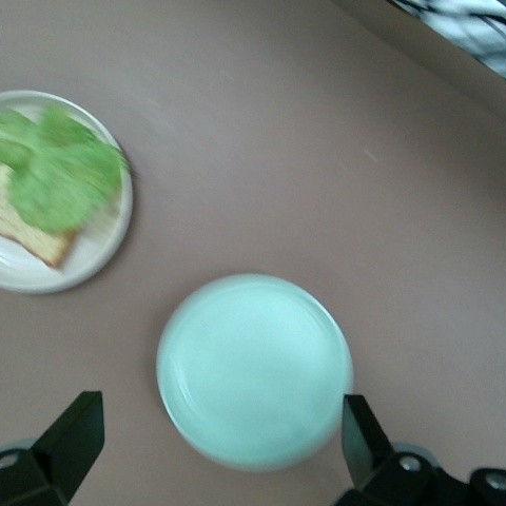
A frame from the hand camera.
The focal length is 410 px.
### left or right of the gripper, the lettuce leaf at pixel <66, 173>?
Left.

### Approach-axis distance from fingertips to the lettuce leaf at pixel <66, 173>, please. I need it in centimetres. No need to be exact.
25cm.

